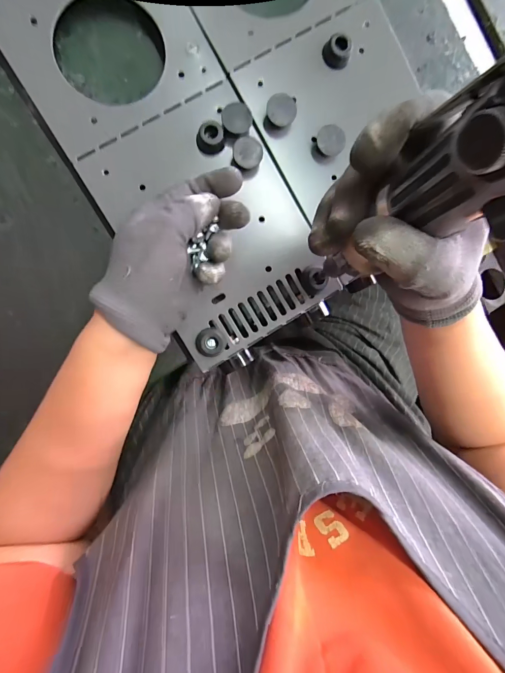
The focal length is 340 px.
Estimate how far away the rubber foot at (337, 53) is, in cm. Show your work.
Edge pixels: (337, 33), (337, 69)
Actual span ≈ 3.1 cm
Span in pixels = 69 − 33 = 36 px
Depth = focal length × actual span / span in pixels = 340 × 3.1 / 36 = 29.3 cm
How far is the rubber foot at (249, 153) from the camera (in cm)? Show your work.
Edge pixels: (247, 135), (247, 171)
Actual span ≈ 3.0 cm
Span in pixels = 171 − 135 = 36 px
Depth = focal length × actual span / span in pixels = 340 × 3.0 / 36 = 28.3 cm
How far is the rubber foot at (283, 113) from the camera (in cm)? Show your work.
Edge pixels: (281, 92), (281, 129)
Actual span ≈ 3.1 cm
Span in pixels = 129 − 92 = 37 px
Depth = focal length × actual span / span in pixels = 340 × 3.1 / 37 = 28.5 cm
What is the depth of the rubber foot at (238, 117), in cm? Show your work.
Edge pixels: (236, 102), (236, 136)
Actual span ≈ 2.9 cm
Span in pixels = 136 − 102 = 34 px
Depth = focal length × actual span / span in pixels = 340 × 2.9 / 34 = 29.0 cm
